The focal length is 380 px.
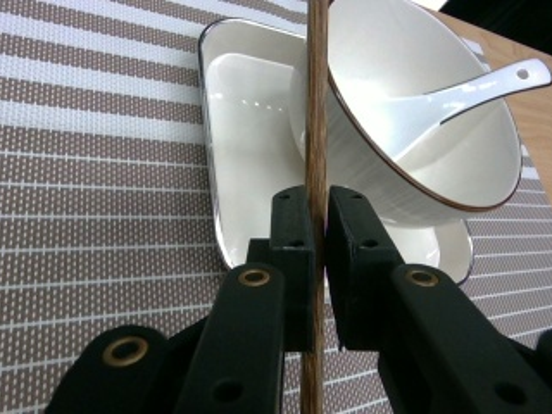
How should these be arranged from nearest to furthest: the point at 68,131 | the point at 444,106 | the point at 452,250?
1. the point at 68,131
2. the point at 444,106
3. the point at 452,250

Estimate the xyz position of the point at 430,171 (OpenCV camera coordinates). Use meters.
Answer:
(0.087, -0.020, 0.210)

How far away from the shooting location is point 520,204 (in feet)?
0.929

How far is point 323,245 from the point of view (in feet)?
0.327

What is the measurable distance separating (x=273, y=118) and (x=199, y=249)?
0.084 meters

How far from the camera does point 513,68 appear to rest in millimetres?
188

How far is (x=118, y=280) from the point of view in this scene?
0.140 m

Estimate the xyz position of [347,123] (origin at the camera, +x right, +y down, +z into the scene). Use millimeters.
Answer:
(25, -30, 132)

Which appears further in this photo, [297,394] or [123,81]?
[123,81]

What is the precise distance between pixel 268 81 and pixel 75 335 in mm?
154

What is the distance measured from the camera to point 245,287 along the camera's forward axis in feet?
0.227

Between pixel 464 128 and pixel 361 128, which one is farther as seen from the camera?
pixel 464 128

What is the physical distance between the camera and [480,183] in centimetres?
17.7

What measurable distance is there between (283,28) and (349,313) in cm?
20.9

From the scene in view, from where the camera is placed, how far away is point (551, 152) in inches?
13.51

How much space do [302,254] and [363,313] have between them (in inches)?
0.72

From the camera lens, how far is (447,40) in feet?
0.635

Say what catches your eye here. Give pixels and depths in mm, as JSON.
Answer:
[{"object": "striped mat", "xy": [45, 173], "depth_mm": 143}, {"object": "bowl", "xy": [433, 147], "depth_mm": 205}]
